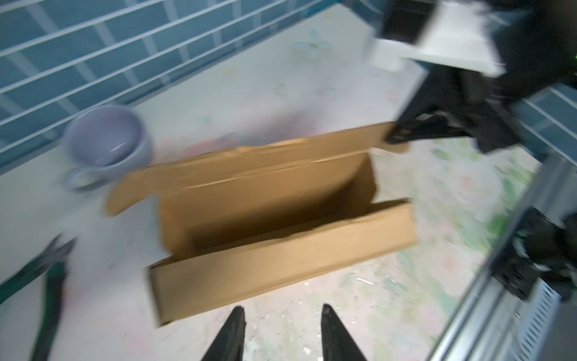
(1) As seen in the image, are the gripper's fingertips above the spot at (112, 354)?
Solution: Yes.
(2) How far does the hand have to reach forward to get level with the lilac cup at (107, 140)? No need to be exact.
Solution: Close to 31 centimetres.
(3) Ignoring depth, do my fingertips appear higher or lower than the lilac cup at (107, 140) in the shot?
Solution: The fingertips are lower in the shot.
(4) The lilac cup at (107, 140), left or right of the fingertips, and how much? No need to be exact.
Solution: Estimate: 30 centimetres left.
